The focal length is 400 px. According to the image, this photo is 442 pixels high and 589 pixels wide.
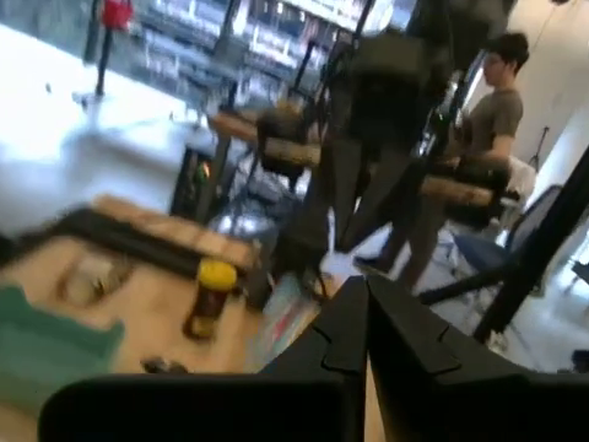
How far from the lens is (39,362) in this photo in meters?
0.448

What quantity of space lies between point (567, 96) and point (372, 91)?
4.569 meters

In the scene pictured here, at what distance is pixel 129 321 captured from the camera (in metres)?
0.553

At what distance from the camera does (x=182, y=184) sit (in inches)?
100.64

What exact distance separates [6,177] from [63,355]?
2392 millimetres

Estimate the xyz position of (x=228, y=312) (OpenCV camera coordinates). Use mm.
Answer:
(-102, 144, 637)

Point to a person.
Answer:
[493, 117]

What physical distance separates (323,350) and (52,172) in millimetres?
2996

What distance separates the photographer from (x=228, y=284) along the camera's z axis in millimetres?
533

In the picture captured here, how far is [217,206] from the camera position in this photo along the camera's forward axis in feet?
7.658

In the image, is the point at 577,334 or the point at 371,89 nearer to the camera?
the point at 371,89

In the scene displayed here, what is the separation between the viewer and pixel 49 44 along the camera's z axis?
434.7cm

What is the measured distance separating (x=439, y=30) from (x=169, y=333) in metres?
0.486

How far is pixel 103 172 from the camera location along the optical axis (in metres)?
2.857

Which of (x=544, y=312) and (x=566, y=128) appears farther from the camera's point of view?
(x=566, y=128)

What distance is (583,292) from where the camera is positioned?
13.955ft

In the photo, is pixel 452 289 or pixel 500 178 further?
pixel 452 289

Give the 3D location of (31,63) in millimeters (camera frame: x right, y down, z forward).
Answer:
(-2536, -1528, 4100)
